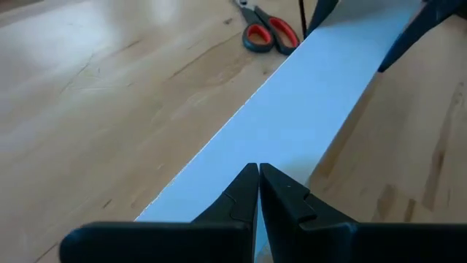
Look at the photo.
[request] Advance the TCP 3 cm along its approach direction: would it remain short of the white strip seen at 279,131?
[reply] No.
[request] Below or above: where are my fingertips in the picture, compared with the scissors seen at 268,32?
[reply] Below.
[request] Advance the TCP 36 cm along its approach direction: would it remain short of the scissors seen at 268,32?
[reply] No.
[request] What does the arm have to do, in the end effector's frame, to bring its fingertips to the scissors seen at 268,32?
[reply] 3.0 cm right, 7.4 cm up, 22.5 cm forward.
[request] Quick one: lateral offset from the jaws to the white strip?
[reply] 1.3 cm right.
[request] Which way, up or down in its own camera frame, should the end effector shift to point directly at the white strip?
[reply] Up.
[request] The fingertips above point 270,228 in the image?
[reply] Yes.
